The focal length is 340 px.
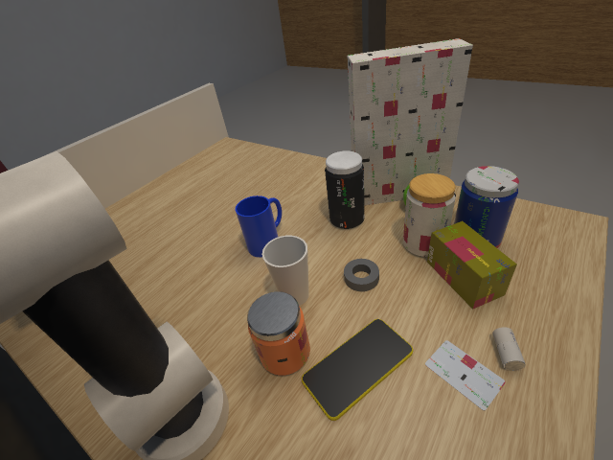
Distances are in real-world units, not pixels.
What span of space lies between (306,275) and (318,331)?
89 millimetres

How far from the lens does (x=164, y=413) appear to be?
13.81 inches

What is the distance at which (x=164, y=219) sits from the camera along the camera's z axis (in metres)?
0.823

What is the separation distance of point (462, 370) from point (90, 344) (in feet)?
1.440

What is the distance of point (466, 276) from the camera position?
0.512 metres

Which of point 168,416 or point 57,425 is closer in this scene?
point 168,416

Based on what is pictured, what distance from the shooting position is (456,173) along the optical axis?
2.186m

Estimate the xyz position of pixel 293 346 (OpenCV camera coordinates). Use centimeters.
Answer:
(-1.7, 15.3, 44.2)

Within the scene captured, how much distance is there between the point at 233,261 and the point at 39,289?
1.473 ft

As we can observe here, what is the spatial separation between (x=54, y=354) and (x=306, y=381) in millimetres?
432

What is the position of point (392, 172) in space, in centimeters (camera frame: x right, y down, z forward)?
(18.2, -12.3, 71.4)

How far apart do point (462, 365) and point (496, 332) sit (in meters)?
0.069

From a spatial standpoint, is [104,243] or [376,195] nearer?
[104,243]

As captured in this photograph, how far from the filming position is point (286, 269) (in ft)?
1.640

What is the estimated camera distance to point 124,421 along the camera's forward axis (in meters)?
0.327

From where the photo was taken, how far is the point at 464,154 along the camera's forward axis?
2.356 m

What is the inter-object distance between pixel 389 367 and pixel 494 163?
2.187 m

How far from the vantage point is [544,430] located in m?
0.391

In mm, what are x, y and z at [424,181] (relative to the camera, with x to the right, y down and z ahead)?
(201, -82, 569)

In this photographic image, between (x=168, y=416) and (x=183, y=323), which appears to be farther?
(x=183, y=323)

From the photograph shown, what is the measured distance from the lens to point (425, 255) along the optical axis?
61.3 cm

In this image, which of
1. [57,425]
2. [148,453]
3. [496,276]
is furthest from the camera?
[57,425]

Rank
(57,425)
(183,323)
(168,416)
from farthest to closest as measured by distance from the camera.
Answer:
(57,425) > (183,323) > (168,416)
